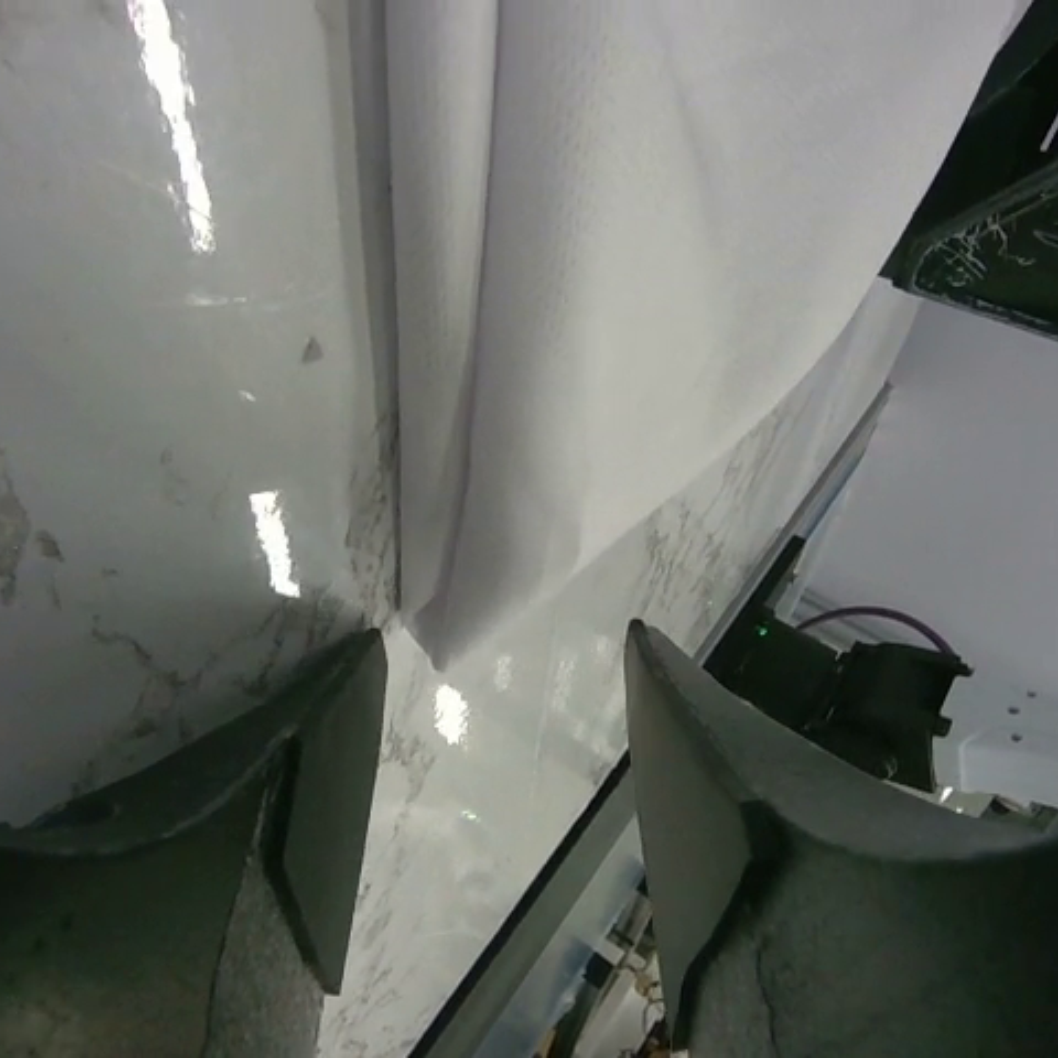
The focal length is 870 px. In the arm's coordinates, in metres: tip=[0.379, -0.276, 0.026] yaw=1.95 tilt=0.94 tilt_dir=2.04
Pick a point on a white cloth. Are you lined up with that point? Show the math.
White cloth: pixel (657, 197)
Where the gripper would land if lowered vertically: (479, 630)
Offset right in the picture ≈ 0.036 m
Offset up in the picture ≈ 0.066 m
Picture right, in the arm's axes = (cos(yaw), sin(yaw)) = (cos(1.95), sin(1.95)) = (-0.370, 0.929)
Picture up, in the arm's axes = (-sin(yaw), cos(yaw)) = (-0.929, -0.370)
Move = offset right * picture right + offset up * picture up = 0.036 * (-0.370, 0.929) + 0.066 * (-0.929, -0.370) = (-0.075, 0.009) m
Target = tip + move = (0.379, -0.276) + (-0.075, 0.009) = (0.304, -0.267) m
Length of the move = sqrt((-0.075)^2 + 0.009^2) = 0.076 m
Lined up (within 0.02 m)? 0.076 >= 0.02, so no
